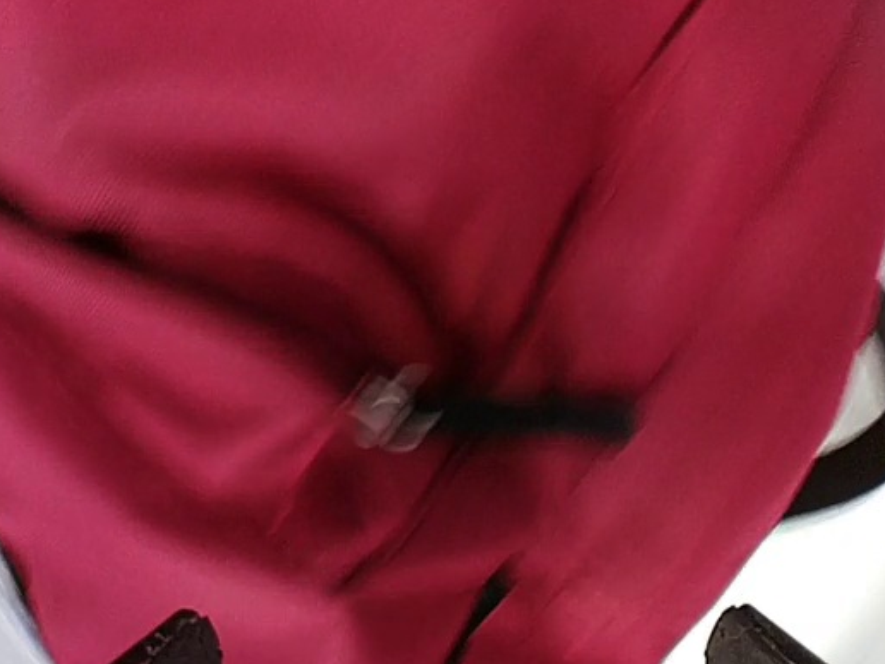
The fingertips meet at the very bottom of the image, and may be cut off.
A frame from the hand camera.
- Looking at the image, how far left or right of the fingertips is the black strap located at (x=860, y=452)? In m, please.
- 0.129 metres to the right.
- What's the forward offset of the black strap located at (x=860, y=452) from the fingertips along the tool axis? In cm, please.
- Approx. 7.3 centimetres.
